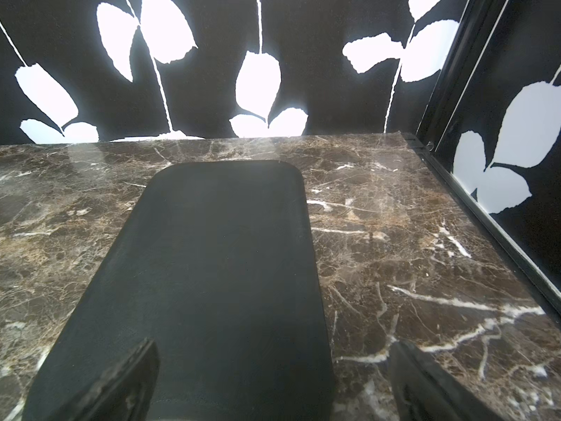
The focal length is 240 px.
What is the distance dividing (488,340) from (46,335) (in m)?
0.320

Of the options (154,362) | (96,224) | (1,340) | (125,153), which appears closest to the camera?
(154,362)

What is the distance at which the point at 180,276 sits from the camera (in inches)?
7.68

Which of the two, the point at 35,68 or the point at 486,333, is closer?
the point at 486,333

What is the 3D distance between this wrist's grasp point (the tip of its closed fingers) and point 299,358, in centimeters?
7.5

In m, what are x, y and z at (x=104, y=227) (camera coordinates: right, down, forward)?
(-0.184, 0.017, 0.237)

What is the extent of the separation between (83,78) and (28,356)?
378 mm

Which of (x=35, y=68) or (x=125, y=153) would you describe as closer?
(x=125, y=153)

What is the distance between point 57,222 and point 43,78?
0.272 metres

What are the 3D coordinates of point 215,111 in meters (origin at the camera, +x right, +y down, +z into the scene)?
(-0.110, -0.153, 0.392)

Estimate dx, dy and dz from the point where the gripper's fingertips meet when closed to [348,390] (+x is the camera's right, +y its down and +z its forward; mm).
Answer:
(46, 51, 52)

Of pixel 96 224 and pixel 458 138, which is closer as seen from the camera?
pixel 96 224

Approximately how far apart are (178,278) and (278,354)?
10.0 centimetres

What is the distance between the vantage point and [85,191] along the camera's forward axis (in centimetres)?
27.6

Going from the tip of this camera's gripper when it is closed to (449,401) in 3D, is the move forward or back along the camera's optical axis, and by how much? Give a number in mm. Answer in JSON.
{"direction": "back", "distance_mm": 32}

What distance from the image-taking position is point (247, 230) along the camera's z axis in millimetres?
228

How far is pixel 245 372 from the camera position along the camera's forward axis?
15.0 cm

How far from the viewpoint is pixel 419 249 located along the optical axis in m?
0.218

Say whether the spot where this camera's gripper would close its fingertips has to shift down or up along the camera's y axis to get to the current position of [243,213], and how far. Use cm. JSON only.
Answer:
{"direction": "up", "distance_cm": 4.9}

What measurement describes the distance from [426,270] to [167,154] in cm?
32.7

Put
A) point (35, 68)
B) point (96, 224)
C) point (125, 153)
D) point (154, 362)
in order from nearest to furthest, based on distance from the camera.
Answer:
point (154, 362), point (96, 224), point (125, 153), point (35, 68)

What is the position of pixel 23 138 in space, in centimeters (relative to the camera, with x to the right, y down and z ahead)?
(-48.0, -12.6, 41.8)

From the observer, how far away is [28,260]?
0.699ft

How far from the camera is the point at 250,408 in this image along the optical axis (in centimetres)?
13.8

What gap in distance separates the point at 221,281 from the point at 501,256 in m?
0.242

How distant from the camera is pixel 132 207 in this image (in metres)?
0.255

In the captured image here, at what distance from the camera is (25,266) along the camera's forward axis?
208 millimetres
